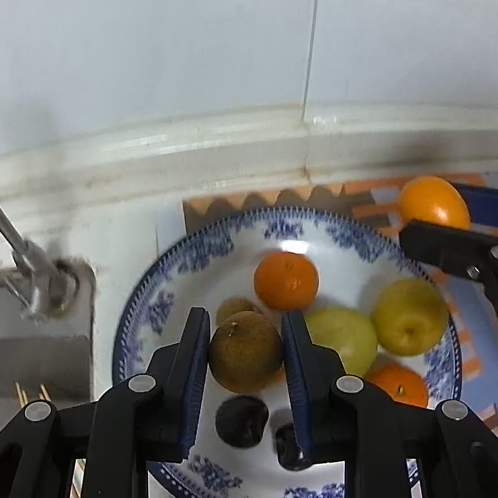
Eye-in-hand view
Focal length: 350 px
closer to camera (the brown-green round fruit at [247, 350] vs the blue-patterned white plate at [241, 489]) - The brown-green round fruit
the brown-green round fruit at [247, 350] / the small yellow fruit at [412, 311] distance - 112 millimeters
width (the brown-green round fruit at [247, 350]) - 26 millimeters
